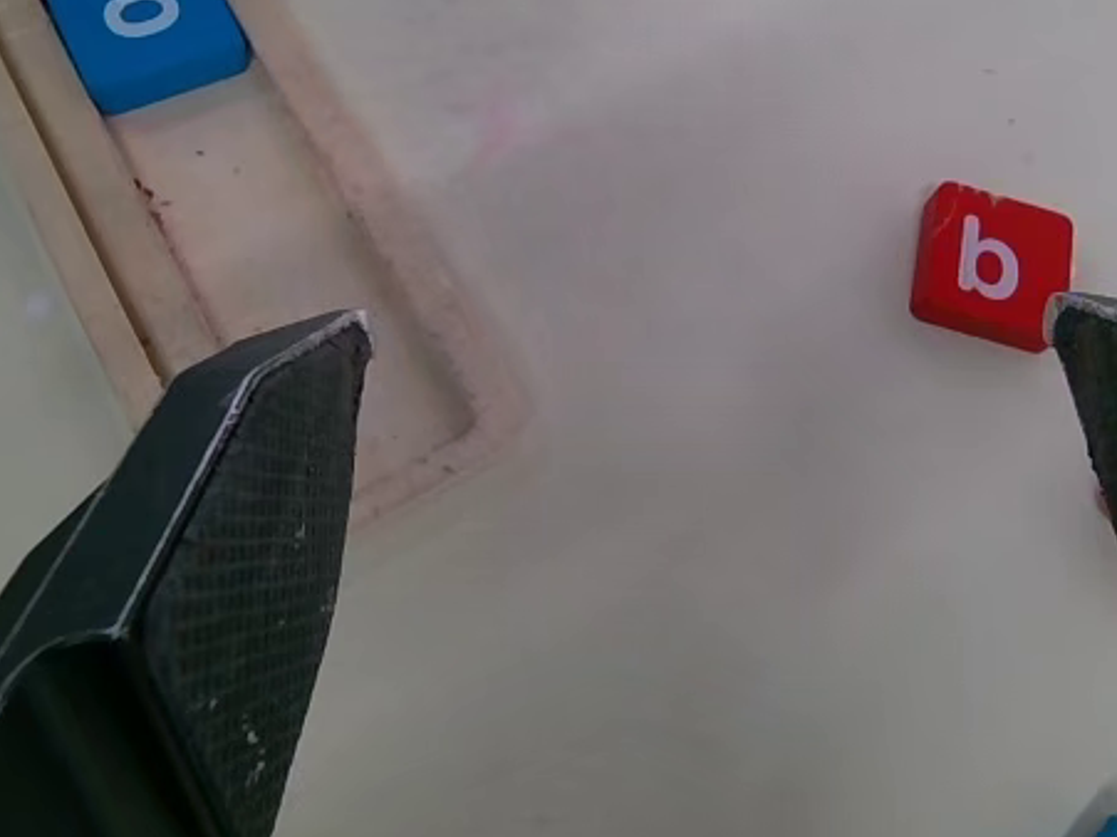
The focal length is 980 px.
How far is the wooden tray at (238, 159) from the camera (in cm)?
19.5
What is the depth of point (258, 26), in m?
0.216
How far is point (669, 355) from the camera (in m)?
0.194
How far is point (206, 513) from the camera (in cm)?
6.4
